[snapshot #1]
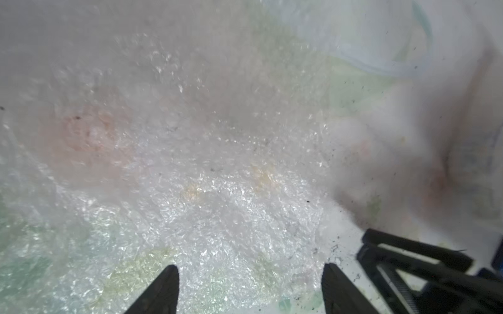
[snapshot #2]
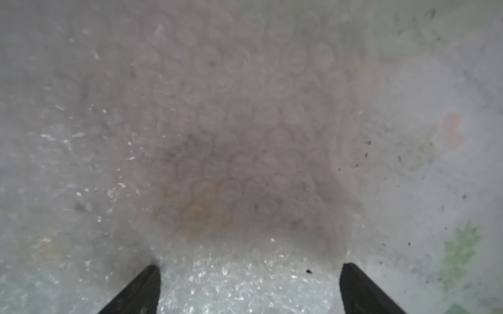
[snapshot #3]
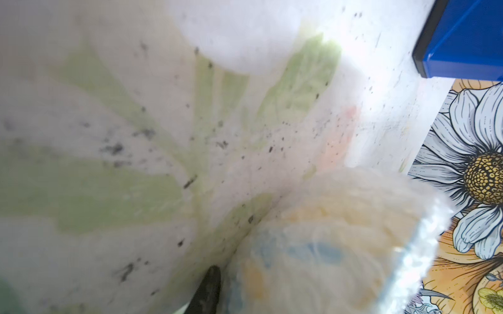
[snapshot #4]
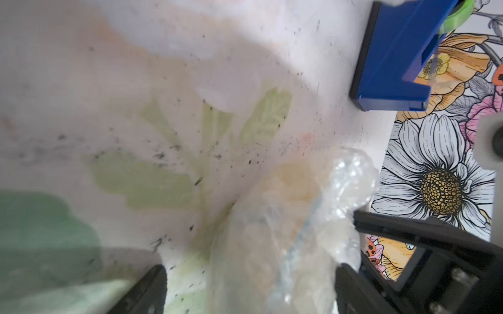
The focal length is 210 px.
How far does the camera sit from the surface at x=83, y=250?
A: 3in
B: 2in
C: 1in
A
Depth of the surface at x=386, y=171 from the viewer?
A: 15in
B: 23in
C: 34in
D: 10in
B
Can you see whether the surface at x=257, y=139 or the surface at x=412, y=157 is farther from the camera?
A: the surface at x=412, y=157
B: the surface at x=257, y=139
A
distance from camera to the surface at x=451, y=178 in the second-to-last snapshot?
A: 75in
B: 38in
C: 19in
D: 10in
C
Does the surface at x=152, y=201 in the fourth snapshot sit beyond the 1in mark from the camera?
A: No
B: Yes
B
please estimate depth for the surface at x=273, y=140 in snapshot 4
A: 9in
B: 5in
B
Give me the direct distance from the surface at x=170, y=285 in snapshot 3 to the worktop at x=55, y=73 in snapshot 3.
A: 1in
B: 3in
B
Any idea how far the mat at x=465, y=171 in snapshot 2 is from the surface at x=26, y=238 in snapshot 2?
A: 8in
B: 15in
A
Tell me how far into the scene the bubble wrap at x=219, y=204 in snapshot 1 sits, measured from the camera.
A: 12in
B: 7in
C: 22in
B
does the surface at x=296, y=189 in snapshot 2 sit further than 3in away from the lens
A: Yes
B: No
A
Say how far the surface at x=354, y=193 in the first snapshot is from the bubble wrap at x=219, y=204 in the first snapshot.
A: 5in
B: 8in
A
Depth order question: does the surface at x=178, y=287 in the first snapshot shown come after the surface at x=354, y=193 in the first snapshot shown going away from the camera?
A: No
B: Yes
A
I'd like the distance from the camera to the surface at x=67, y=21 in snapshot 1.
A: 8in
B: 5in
B
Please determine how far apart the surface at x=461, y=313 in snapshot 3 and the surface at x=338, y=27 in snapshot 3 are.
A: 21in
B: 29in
B
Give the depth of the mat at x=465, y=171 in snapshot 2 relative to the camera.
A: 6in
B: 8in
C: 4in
C
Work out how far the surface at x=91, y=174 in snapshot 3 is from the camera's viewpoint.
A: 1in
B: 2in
B
